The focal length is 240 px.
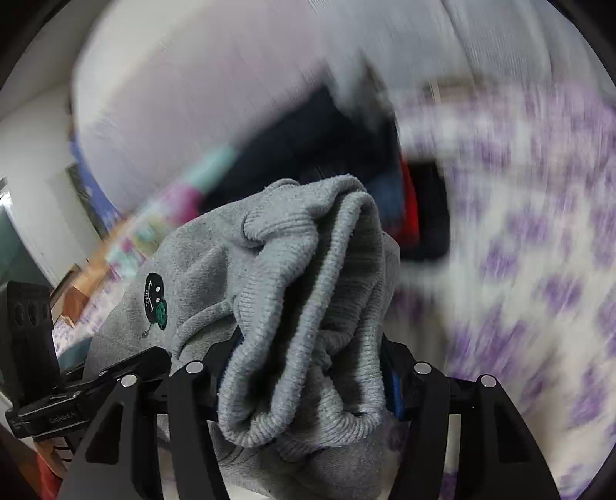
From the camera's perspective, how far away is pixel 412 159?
12.50 inches

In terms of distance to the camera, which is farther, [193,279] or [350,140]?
[350,140]

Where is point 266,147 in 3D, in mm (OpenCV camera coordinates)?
(-49, -128, 240)

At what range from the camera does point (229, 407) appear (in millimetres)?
63

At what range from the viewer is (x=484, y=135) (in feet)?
0.900

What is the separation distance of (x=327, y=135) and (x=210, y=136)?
596mm

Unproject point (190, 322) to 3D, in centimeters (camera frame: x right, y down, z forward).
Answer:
(-6.8, 3.4, 11.9)

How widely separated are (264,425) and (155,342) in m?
0.129

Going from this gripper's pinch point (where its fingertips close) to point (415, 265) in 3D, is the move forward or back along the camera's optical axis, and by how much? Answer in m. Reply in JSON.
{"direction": "forward", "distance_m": 0.086}

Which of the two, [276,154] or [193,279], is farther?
[276,154]

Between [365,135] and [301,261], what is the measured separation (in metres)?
0.158

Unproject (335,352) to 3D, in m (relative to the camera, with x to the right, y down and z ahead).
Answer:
(0.010, 0.035, 0.087)

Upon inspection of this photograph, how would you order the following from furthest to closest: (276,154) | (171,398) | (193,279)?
1. (276,154)
2. (193,279)
3. (171,398)

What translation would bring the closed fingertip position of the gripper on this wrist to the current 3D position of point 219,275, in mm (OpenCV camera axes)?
(-53, -29, 0)

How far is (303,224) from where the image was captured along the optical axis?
80 millimetres

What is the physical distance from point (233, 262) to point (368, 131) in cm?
15.7

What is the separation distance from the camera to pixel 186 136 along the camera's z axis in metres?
0.610

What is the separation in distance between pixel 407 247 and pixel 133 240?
0.475 m

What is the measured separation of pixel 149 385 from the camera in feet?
0.216

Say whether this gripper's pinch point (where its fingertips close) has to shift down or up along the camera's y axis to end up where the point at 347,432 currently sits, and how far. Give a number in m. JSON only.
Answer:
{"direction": "down", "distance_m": 0.020}

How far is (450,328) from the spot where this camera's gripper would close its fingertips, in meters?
0.113

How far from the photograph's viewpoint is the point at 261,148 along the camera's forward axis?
0.820 ft

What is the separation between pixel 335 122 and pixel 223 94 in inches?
21.27

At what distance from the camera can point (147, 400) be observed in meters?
0.058

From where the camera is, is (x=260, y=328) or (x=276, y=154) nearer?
(x=260, y=328)

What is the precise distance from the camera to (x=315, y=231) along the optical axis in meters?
0.081

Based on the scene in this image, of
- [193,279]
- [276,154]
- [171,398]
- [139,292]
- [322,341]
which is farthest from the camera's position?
[276,154]
